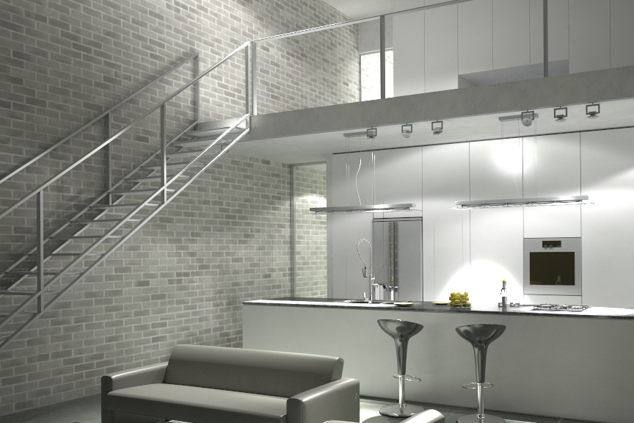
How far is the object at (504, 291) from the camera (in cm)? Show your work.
Endpoints: (503, 279), (503, 308)
Real span: about 30.3 cm
Span in pixels = 308 - 279 = 29 px
Focal length: about 650 px
Depth = focal length * real span / span in pixels = 650 * 30.3 / 29 = 679.1 cm
